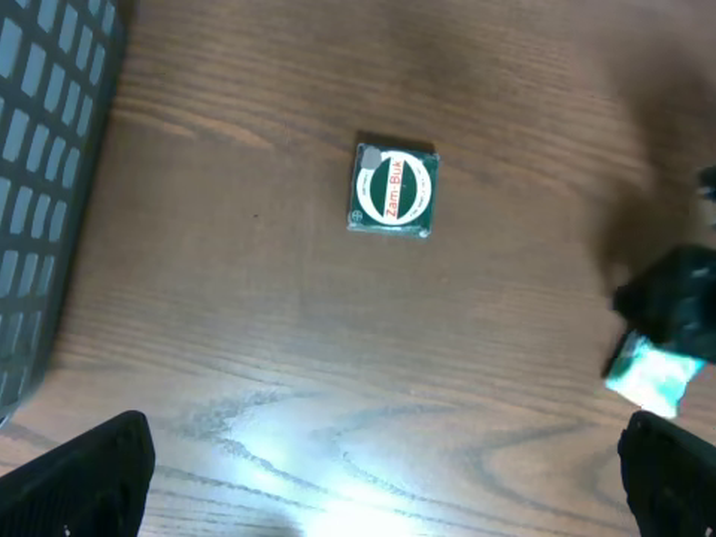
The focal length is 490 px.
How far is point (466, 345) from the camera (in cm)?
38.4
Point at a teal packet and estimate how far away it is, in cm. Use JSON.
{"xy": [652, 373], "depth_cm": 36.2}
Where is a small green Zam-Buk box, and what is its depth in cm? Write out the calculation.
Location: (397, 172)
Edges: (388, 233), (398, 150)
Span in pixels = √((398 - 388)² + (233 - 150)²) = 84 px
True span ≈ 6.3 cm
Distance = focal length × true span / span in pixels = 490 × 6.3 / 84 = 36.8 cm
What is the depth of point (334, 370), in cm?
37.3
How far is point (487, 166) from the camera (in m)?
0.40
